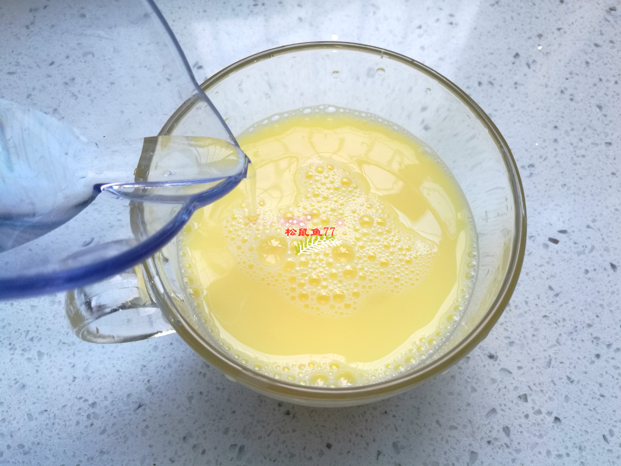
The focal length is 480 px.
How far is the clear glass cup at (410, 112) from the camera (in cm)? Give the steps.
Edges: (143, 264), (522, 264)
True size ≈ 15.7 cm
Size in pixels = 522 − 143 = 379 px
Distance = focal length × true size ÷ size in pixels = 480 × 15.7 ÷ 379 = 19.9 cm
